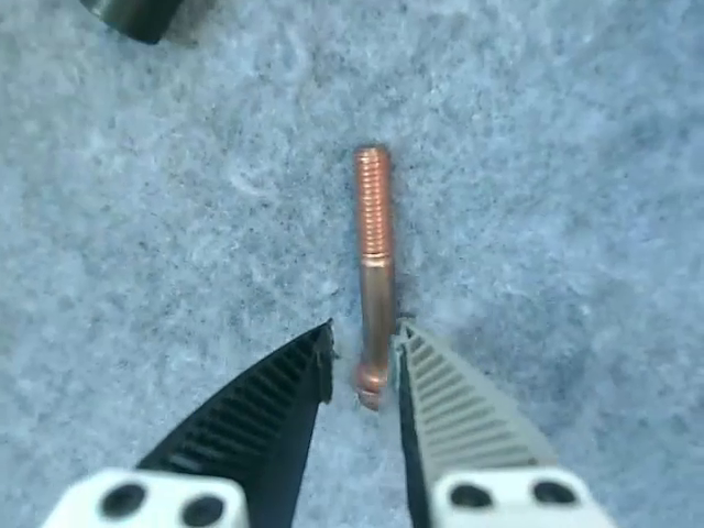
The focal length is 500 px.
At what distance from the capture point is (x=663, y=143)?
121 millimetres

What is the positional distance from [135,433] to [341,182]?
0.115 meters

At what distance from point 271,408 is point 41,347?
0.099m

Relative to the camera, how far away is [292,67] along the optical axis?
118mm

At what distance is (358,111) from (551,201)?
55mm

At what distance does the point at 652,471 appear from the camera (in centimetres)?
16.5

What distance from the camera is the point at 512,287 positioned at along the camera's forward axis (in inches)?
5.47

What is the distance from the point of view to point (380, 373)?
0.470ft

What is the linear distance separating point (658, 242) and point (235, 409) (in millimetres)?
114

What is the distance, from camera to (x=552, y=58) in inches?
4.50

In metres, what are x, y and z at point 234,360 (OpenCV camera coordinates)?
(-0.037, 0.030, 0.155)

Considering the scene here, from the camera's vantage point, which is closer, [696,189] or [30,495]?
[696,189]

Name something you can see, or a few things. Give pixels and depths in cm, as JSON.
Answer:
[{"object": "long copper-coloured metal bolt", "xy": [374, 265], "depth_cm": 13.0}]

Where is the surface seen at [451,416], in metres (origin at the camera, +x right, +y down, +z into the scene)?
(0.019, 0.029, 0.095)

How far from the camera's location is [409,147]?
0.125 meters

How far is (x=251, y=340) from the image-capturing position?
151 mm

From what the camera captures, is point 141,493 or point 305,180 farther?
point 305,180

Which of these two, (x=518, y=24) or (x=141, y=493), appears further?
(x=518, y=24)
